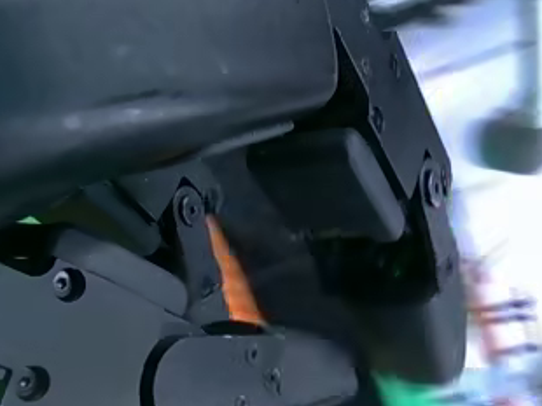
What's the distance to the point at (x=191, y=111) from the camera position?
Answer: The point at (x=191, y=111) sits about 7.5 cm away.
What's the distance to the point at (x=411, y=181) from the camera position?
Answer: The point at (x=411, y=181) sits about 12.7 cm away.
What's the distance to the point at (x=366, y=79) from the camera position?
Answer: The point at (x=366, y=79) sits about 11.1 cm away.
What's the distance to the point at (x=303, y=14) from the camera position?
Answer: The point at (x=303, y=14) sits about 8.8 cm away.
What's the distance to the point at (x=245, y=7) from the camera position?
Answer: The point at (x=245, y=7) sits about 8.1 cm away.
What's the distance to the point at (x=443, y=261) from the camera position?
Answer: The point at (x=443, y=261) sits about 13.3 cm away.
